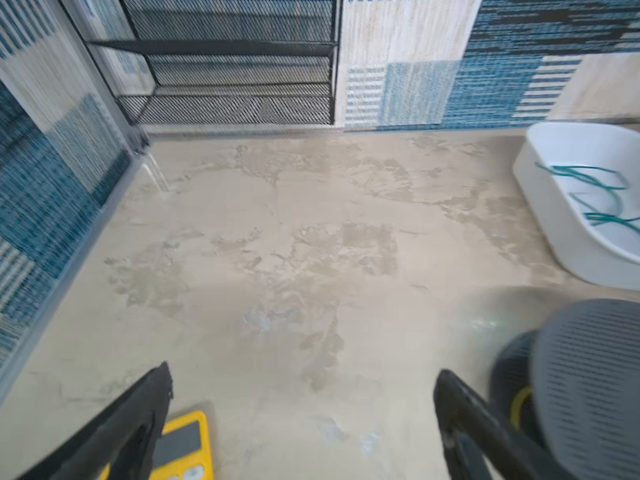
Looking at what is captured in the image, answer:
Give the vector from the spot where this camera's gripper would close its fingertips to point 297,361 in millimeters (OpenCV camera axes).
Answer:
(-18, 70, 187)

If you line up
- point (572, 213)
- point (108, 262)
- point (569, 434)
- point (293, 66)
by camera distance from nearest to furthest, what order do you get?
point (569, 434) → point (572, 213) → point (108, 262) → point (293, 66)

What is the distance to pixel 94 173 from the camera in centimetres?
45.2

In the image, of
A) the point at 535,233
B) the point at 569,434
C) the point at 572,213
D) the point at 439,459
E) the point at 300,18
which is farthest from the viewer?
the point at 300,18

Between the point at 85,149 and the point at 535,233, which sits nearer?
the point at 535,233

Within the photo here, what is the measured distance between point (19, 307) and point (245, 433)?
0.351m

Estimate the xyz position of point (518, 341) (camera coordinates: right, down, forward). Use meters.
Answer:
(0.207, 0.098, 0.301)

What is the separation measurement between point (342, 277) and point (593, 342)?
22.3cm

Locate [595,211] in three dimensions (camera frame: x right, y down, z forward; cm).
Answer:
(38.4, -3.8, 40.5)

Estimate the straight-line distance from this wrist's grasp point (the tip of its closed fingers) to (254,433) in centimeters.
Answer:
19.7

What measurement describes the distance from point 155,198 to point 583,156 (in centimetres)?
69.0

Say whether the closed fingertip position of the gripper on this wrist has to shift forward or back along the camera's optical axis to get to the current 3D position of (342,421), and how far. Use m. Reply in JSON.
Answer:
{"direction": "forward", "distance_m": 0.158}

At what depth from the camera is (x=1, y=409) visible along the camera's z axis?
0.806 ft

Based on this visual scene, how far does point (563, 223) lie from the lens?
0.340 meters

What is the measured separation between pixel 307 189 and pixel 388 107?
0.254 meters

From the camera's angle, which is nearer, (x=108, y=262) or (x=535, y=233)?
(x=108, y=262)

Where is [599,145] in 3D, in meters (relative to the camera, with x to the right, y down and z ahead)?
(0.426, -0.136, 0.441)

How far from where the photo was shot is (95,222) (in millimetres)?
455

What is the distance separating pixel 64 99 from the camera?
389 mm

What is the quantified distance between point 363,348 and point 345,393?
0.149ft

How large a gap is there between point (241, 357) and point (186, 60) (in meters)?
0.462

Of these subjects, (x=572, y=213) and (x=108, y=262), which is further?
(x=108, y=262)

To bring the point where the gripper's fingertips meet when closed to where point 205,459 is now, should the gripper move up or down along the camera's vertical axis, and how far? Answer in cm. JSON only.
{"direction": "down", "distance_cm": 12.1}

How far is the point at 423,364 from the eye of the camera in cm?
28.5

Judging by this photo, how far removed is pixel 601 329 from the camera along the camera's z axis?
0.242 metres

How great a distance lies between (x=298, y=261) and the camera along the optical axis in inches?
13.97

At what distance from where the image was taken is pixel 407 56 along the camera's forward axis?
0.478 metres
